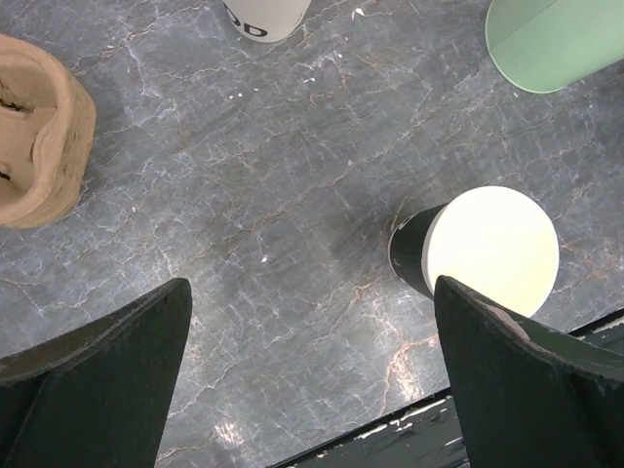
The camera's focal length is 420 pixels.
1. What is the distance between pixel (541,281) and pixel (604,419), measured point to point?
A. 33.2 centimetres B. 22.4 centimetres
B
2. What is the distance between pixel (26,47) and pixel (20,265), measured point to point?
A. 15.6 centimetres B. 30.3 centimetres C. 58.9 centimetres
A
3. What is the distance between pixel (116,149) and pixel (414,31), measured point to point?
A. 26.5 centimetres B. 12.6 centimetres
A
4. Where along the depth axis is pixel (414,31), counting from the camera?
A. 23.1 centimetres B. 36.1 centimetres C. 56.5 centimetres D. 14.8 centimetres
B
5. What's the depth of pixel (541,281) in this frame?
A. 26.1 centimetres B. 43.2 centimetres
A
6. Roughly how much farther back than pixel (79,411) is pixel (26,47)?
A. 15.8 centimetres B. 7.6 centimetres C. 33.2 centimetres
A
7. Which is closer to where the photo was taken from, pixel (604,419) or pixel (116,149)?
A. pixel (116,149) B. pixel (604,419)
B
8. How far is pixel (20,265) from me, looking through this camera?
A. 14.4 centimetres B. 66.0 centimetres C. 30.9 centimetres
C
